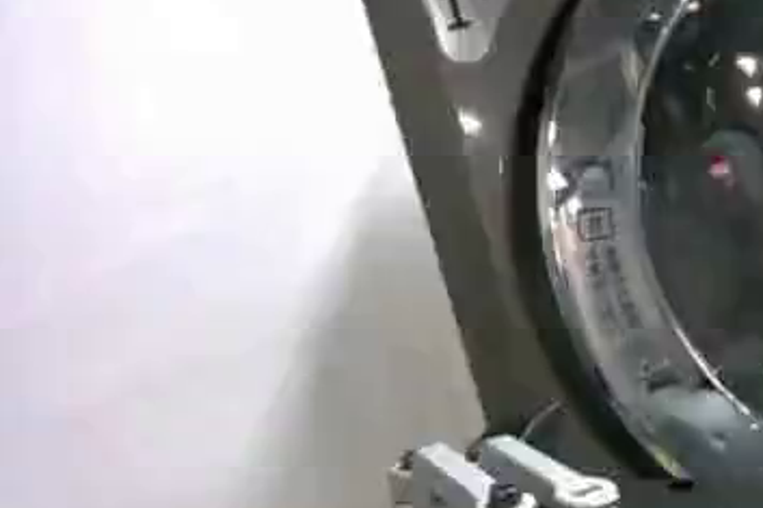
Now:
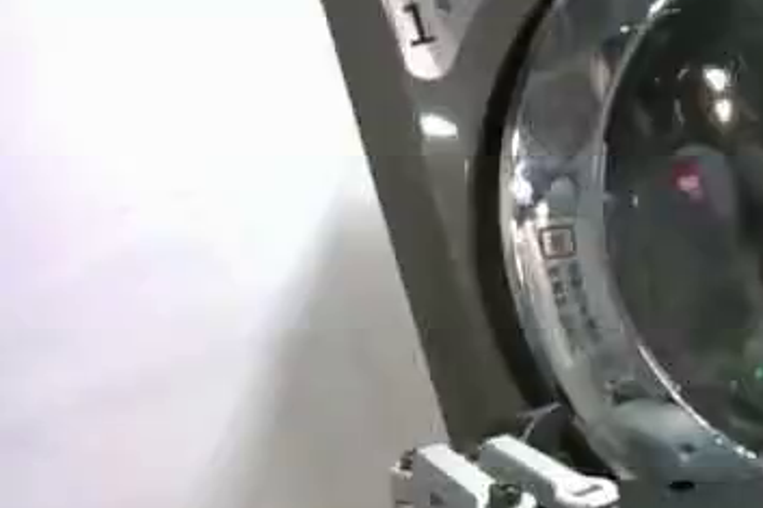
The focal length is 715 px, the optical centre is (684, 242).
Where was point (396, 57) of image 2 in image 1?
[432, 41]
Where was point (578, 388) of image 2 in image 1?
[615, 373]
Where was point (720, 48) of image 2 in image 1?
[754, 33]
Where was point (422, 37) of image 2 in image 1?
[458, 22]
